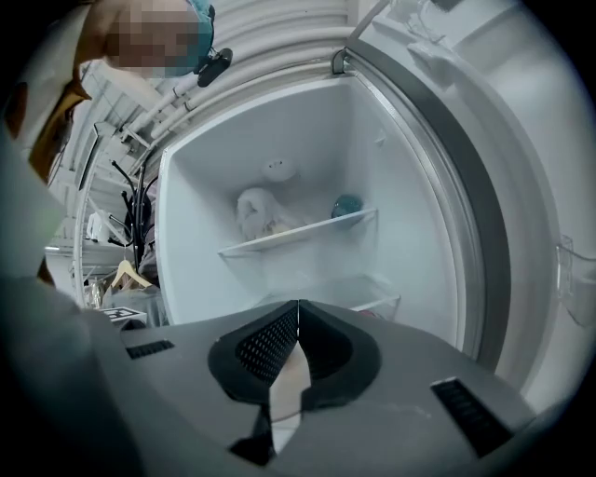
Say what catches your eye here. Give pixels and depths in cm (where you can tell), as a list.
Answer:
- white bag (257,210): 42.2 cm
- glass shelf (299,233)

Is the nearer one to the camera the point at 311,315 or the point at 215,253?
the point at 311,315

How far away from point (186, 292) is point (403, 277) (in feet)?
1.367

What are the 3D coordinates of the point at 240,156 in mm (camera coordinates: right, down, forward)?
(-142, -190, 300)

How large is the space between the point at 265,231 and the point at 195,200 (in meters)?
0.246

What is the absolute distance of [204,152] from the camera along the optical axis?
0.253 metres

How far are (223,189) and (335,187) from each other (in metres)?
0.394

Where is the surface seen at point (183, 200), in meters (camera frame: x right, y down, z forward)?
(-0.252, -0.077, 0.253)

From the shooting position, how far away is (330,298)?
1.757 ft

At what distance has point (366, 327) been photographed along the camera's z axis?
6.4cm

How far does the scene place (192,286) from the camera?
230 millimetres

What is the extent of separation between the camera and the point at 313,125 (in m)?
0.258

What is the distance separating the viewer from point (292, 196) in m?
0.536

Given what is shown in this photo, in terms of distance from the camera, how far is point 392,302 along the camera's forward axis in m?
0.296

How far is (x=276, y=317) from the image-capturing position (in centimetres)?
7.9

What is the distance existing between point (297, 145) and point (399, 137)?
233mm

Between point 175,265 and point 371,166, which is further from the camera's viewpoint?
point 371,166

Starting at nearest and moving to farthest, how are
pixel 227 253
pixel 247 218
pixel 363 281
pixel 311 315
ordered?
pixel 311 315 → pixel 227 253 → pixel 247 218 → pixel 363 281
